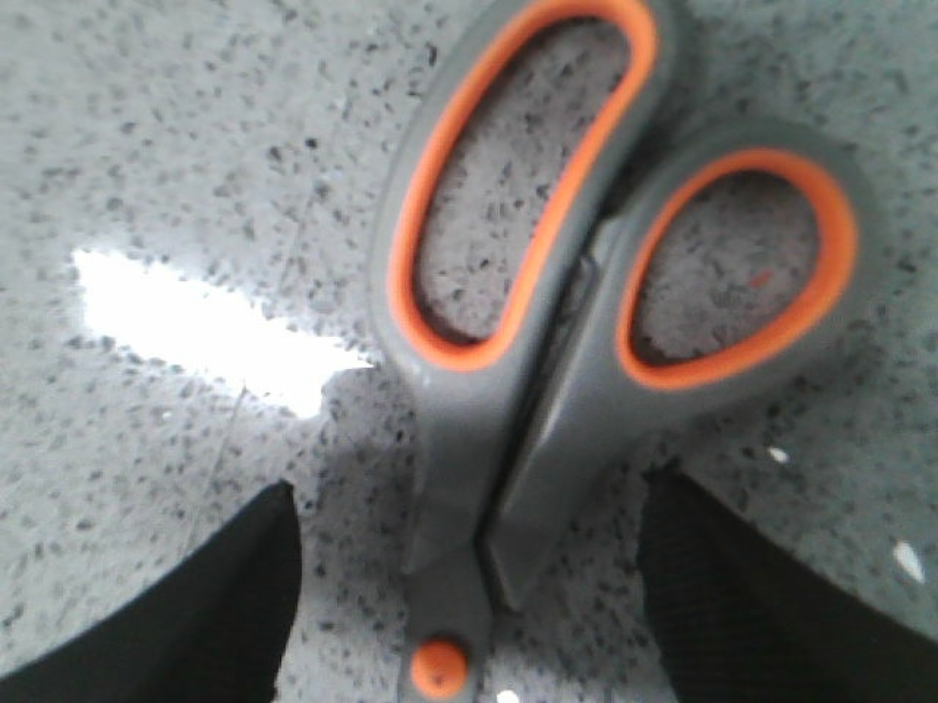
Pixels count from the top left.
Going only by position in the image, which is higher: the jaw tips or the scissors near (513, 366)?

the scissors near (513, 366)

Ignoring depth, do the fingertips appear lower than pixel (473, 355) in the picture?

yes

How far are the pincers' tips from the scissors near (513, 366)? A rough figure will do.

3cm

